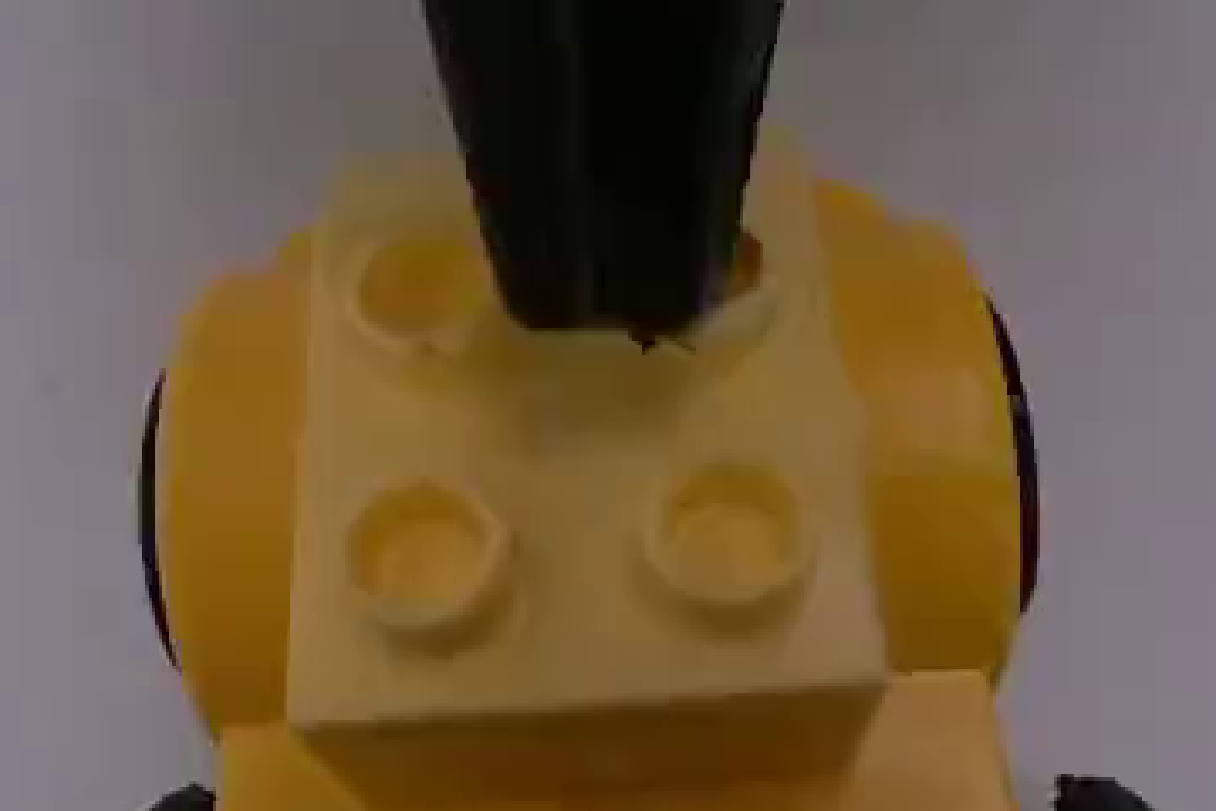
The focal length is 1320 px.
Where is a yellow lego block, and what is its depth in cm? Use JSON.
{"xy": [572, 535], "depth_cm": 7.3}
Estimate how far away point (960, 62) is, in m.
0.14
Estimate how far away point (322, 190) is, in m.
0.13
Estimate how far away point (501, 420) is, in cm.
7.6
